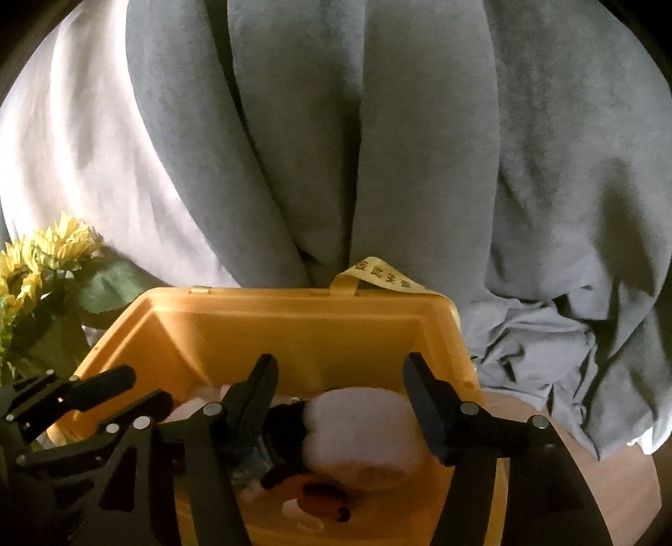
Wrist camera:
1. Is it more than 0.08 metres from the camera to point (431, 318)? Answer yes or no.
yes
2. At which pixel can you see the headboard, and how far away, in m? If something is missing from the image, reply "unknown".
unknown
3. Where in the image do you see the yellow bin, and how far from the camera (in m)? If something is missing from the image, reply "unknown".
(293, 328), 0.212 metres
